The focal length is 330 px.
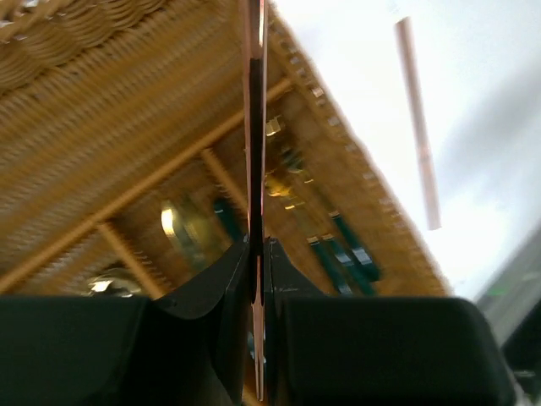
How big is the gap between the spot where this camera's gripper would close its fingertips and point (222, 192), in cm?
14.2

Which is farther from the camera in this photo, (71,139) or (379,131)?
(379,131)

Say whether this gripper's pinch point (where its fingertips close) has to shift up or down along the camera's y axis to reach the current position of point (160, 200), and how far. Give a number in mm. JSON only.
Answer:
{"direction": "up", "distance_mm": 21}

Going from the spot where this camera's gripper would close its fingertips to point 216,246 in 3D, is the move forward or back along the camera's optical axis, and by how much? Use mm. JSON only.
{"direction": "forward", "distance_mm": 138}

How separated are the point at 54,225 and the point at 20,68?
0.363 ft

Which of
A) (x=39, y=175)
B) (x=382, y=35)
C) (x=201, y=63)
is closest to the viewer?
(x=39, y=175)

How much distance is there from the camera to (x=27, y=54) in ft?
0.710

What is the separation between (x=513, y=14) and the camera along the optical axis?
40.6cm

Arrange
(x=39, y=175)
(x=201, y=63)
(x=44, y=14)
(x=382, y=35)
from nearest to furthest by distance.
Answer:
(x=44, y=14) → (x=39, y=175) → (x=201, y=63) → (x=382, y=35)

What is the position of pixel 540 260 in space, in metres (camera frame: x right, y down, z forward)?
(0.367, 0.073, 0.446)

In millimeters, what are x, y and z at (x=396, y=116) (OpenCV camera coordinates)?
(136, -96, 355)

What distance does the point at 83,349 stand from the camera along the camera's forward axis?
0.101ft

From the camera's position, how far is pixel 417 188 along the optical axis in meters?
0.367

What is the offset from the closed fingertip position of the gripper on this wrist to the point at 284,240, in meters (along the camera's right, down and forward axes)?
(0.019, 0.015, 0.156)

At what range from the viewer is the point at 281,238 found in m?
0.304

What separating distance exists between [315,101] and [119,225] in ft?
0.595

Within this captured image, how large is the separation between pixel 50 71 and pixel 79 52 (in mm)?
25

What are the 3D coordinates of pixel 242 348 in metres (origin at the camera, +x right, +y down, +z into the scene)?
(-0.008, 0.042, 0.097)

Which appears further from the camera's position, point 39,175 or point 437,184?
point 437,184

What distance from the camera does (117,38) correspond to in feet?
0.834

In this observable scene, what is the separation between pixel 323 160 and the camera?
296mm

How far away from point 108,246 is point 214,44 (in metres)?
0.187

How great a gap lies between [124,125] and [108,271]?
0.374 ft

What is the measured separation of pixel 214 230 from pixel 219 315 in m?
0.227

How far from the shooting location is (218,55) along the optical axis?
281mm

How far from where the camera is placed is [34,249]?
9.56 inches
